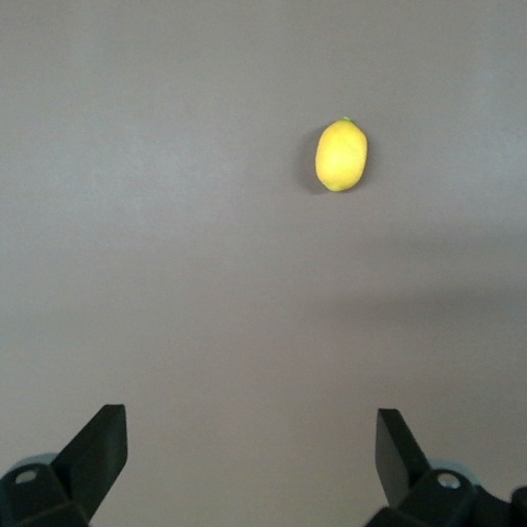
The lemon lies roughly 0.40 metres from the fingertips.
